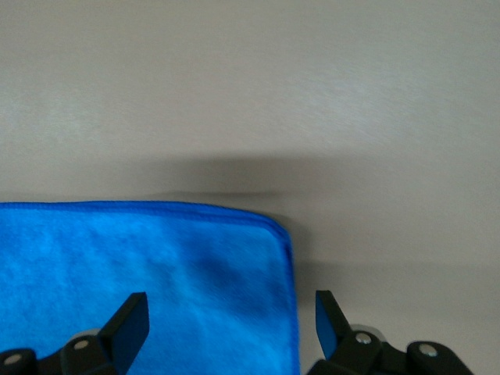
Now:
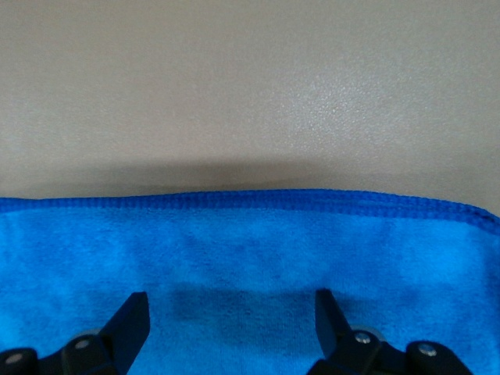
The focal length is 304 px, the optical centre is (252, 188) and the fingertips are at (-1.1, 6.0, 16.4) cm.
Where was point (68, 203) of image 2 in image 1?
[15, 206]
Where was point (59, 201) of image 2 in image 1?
[9, 205]
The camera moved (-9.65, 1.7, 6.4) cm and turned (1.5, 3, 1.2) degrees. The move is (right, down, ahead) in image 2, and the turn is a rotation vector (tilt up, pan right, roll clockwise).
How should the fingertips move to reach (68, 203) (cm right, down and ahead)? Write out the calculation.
In image 1: (15, 206)
Lens distortion: small
Without the rotation = (15, 206) rotated by (-1.5, -3, -1.2) degrees = (-12, 220)
Shift in x = -12 - 68 = -80 px
Pixels from centre = -12 - 252 = -264 px
Depth = (focal length * move right - pixels from centre * move ahead) / shift = (304 * (-9.65) - (-264) * 6.4) / (-80) = (-2933.6 - (-1689.6)) / (-80) = -1244 / (-80) = 15.6 cm
Right of the camera = (x - centre x) * depth / focal length = (68 - 252) * 15.6 / 304 = -9.4 cm
Down from the camera = (y - centre y) * depth / focal length = (203 - 188) * 15.6 / 304 = 0.8 cm
Offset = (right, down, depth) - fingertips = (-9.4, 0.8, 15.6) - (-1.1, 6.0, 16.4) = (-8.3, -5.2, -0.8) cm
Between the fingers? no
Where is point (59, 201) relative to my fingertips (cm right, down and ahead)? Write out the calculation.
In image 1: (9, 205)
Lens distortion: small
Without the rotation = (9, 205) rotated by (-1.5, -3, -1.2) degrees = (-18, 219)
Shift in x = -18 - 59 = -77 px
Pixels from centre = -18 - 252 = -270 px
Depth = (focal length * move right - pixels from centre * move ahead) / shift = (304 * (-9.65) - (-270) * 6.4) / (-77) = (-2933.6 - (-1728)) / (-77) = -1205.6 / (-77) = 15.7 cm
Right of the camera = (x - centre x) * depth / focal length = (59 - 252) * 15.7 / 304 = -10.0 cm
Down from the camera = (y - centre y) * depth / focal length = (201 - 188) * 15.7 / 304 = 0.7 cm
Offset = (right, down, depth) - fingertips = (-10.0, 0.7, 15.7) - (-1.1, 6.0, 16.4) = (-8.9, -5.3, -0.7) cm
Between the fingers? no
